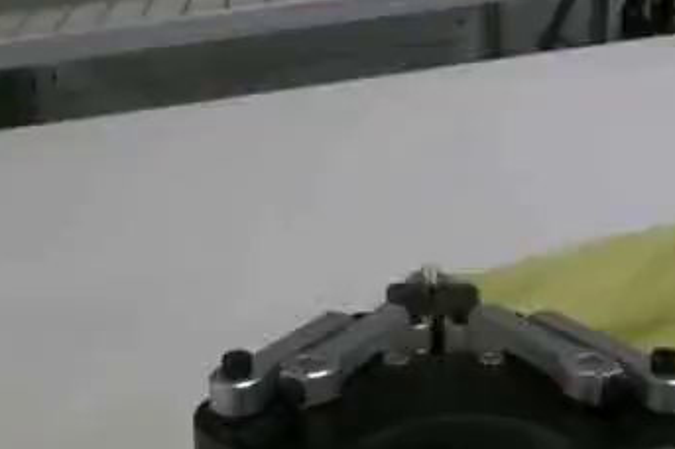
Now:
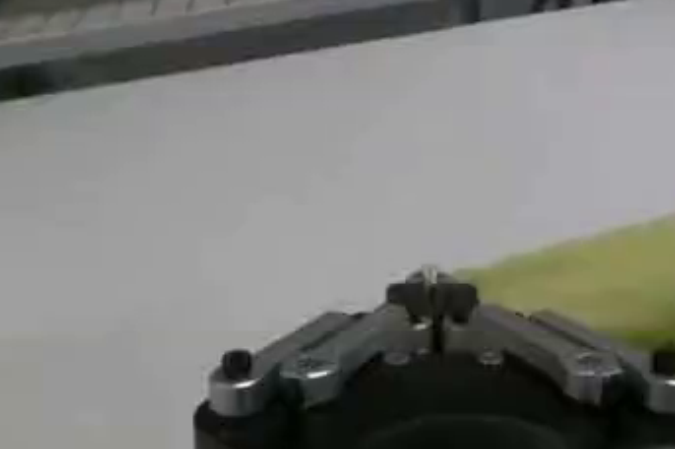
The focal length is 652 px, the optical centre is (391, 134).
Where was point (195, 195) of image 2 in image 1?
[162, 295]
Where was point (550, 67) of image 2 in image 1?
[612, 118]
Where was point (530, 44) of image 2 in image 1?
[584, 83]
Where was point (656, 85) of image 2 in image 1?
out of view
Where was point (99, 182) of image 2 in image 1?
[41, 263]
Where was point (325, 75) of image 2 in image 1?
[335, 116]
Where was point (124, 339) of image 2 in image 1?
out of view
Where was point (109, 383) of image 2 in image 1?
out of view
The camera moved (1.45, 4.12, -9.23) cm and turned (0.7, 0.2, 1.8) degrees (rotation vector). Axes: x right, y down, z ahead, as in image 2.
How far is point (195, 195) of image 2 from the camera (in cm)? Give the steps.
Same point in image 1: (162, 295)
Lens distortion: small
With the camera's turn undone = (162, 295) rotated by (-0.7, -0.2, -1.8) degrees = (164, 311)
Shift in y = 311 - 195 = 116 px
Pixels from centre = 311 - 134 = 177 px
Depth = (focal length * move down - pixels from centre * move ahead) / shift = (652 * 4.12 - 177 * (-9.23)) / 116 = (2686.24 - (-1633.71)) / 116 = 4319.95 / 116 = 37.2 cm
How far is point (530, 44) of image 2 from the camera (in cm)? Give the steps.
Same point in image 1: (584, 83)
Lens distortion: small
With the camera's turn undone = (584, 83) rotated by (-0.7, -0.2, -1.8) degrees = (580, 85)
Shift in x = 580 - 530 = 50 px
Pixels from centre = 580 - 391 = 189 px
Depth = (focal length * move right - pixels from centre * move ahead) / shift = (652 * 1.45 - 189 * (-9.23)) / 50 = (945.4 - (-1744.47)) / 50 = 2689.87 / 50 = 53.8 cm
